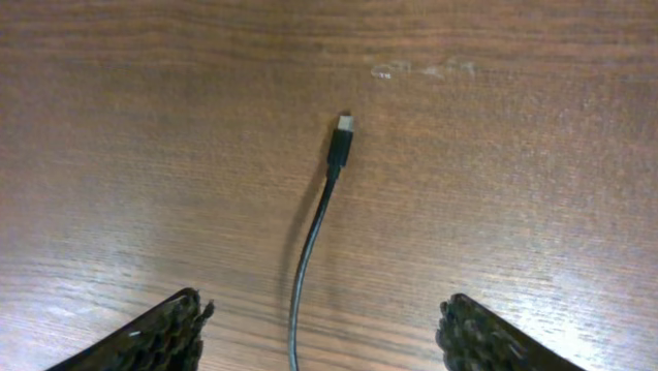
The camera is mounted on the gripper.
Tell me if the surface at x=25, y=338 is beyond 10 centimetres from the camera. yes
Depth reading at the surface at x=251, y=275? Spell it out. twenty centimetres
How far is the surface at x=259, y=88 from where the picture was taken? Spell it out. eighteen centimetres
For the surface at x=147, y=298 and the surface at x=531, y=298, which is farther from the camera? the surface at x=147, y=298
